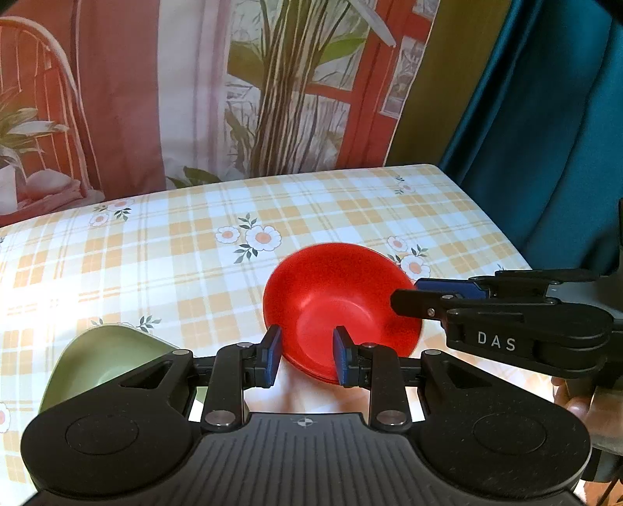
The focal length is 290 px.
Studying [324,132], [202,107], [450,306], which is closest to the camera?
[450,306]

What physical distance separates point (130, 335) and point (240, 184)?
27.3 centimetres

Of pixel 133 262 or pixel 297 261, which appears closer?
pixel 297 261

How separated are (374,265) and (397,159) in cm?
42.7

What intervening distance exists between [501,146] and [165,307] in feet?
2.005

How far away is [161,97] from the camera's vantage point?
1.038 feet

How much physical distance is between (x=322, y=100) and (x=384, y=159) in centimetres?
18.7

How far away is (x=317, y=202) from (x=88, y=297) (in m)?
0.301

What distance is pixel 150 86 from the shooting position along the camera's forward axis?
0.297 metres

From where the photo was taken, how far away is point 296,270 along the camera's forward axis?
0.217 m

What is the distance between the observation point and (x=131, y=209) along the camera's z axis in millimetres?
320

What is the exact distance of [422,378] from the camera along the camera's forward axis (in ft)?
0.291

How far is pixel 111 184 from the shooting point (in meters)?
0.388

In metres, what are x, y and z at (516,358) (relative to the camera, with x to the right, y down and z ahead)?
(0.092, 0.042, 0.097)

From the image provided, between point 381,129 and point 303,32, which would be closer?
point 303,32

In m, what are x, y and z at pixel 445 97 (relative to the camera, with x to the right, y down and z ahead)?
(0.303, -0.355, 0.501)

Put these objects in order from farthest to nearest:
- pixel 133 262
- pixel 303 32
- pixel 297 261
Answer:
pixel 303 32 > pixel 133 262 > pixel 297 261

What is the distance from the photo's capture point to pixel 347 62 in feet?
1.162

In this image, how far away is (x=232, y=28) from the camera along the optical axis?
27.3 centimetres

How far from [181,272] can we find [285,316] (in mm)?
131

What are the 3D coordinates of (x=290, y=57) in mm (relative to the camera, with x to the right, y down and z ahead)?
(-20, -281, 328)

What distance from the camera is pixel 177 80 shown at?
30.6cm
